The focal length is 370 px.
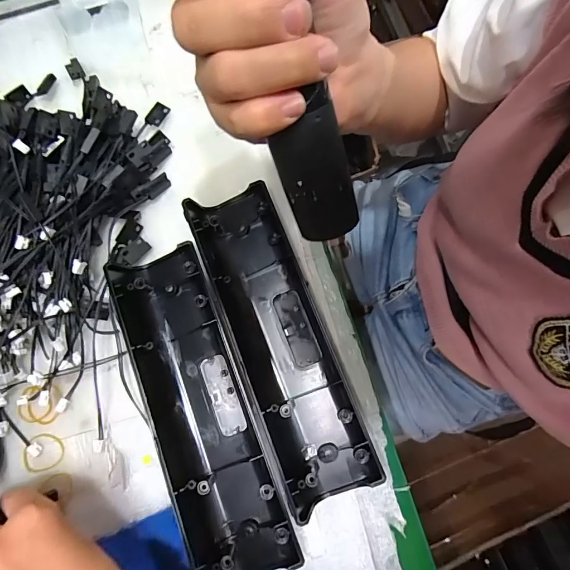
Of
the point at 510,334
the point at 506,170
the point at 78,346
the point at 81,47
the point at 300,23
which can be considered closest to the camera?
the point at 300,23

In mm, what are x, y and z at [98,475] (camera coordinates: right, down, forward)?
(-144, 148, 287)

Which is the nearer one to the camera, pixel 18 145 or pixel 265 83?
pixel 265 83

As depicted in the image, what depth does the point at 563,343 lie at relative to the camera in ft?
0.710

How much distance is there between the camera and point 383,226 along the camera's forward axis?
0.493m

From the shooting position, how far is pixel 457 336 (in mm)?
399

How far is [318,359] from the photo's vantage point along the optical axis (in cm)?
29.5

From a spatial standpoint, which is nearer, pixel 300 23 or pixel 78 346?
pixel 300 23

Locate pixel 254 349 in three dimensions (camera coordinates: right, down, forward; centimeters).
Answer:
(-3.1, 6.7, 38.3)

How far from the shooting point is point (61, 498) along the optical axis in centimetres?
28.1

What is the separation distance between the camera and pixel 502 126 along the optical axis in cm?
24.1

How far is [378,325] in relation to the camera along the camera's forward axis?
19.13 inches

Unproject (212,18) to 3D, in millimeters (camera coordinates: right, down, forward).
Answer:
(-25, -94, 131)

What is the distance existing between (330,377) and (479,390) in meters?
0.231

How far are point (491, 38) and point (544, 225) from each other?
13.6cm

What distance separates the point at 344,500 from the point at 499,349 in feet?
0.545

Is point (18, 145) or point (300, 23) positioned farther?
point (18, 145)

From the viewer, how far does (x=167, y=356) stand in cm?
30.2

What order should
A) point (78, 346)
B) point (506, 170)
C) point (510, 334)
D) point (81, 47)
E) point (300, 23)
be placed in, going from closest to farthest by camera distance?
point (300, 23) → point (506, 170) → point (510, 334) → point (78, 346) → point (81, 47)

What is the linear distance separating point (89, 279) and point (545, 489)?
0.673m

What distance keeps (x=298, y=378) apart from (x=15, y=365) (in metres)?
0.225

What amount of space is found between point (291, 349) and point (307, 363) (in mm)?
16

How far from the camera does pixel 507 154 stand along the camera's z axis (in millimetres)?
229
